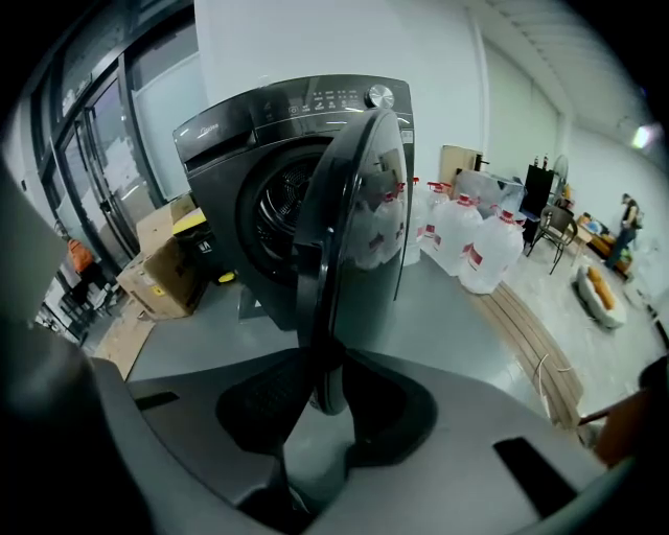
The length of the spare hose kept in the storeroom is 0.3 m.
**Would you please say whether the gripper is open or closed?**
It looks closed on an edge.

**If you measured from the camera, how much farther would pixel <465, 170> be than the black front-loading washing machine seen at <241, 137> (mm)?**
About 784 mm

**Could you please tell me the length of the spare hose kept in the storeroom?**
It is 0.3 m.

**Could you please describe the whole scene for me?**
A dark front-loading washing machine stands against a white wall with its round door swung open towards the gripper. To its left are cardboard boxes and glass doors, and to its right are several clear plastic bottles with red tops. Further back on the right there are a chair, a person and some other items in a bright room.

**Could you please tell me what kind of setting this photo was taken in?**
It is an indoor room with white walls, a smooth grey floor and tall glass doors on one side.

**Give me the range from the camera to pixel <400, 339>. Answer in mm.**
About 611 mm

